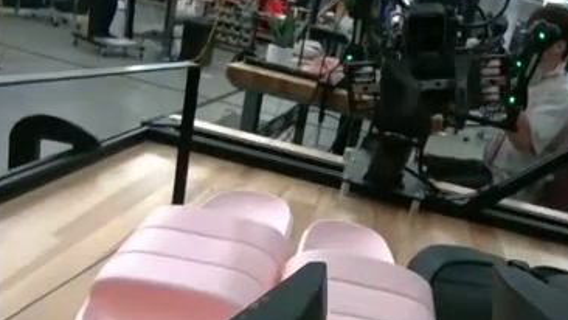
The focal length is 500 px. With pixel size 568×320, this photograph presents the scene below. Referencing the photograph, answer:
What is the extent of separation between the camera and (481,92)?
550 millimetres

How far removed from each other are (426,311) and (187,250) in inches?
5.50

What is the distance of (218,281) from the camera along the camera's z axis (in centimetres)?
27.5

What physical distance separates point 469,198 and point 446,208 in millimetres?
40

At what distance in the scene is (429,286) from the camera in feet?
0.960

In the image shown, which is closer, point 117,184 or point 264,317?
point 264,317

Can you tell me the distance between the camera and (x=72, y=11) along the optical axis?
5.828 meters

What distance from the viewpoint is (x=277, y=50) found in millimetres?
2066

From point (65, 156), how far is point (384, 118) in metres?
0.411

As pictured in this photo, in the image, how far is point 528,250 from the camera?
0.656 m

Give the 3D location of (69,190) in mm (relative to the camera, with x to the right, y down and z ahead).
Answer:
(-232, 35, 597)

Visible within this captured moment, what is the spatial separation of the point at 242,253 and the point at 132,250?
0.061 m

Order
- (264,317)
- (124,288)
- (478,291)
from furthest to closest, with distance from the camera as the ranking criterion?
(478,291), (124,288), (264,317)

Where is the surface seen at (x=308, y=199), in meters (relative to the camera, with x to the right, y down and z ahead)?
(0.035, 0.056, 0.702)

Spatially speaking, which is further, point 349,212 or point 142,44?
point 142,44

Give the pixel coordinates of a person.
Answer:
(547, 66)

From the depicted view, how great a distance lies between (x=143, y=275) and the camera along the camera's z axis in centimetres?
27.6

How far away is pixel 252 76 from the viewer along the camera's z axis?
1841mm
